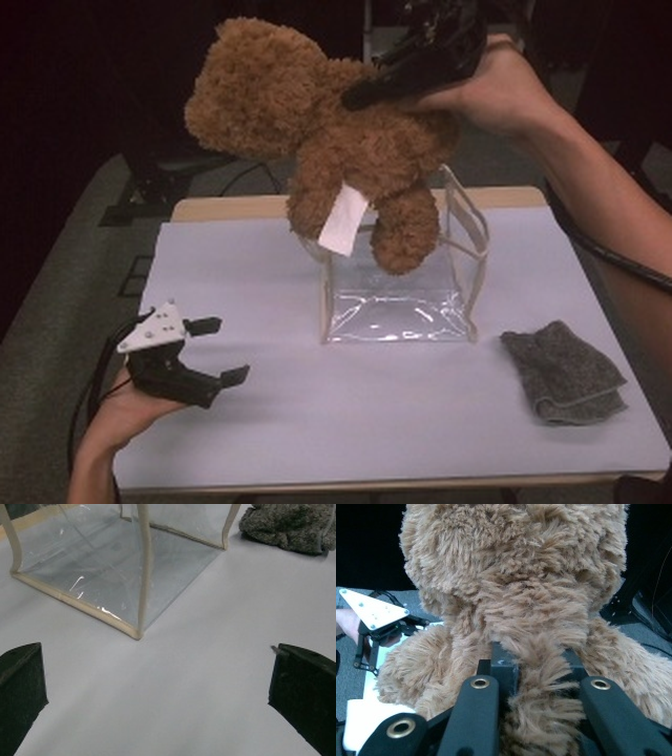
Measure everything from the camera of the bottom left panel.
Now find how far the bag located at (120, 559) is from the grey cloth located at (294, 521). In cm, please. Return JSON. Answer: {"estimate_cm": 28.2}
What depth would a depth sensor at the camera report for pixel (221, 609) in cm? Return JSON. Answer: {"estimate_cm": 32.4}
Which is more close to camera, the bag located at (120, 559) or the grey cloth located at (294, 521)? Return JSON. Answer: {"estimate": "bag"}
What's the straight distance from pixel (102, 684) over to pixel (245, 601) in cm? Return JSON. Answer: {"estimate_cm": 20.8}
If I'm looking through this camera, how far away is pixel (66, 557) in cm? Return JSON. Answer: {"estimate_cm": 36.2}
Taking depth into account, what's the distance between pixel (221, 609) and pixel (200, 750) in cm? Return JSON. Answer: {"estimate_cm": 17.5}
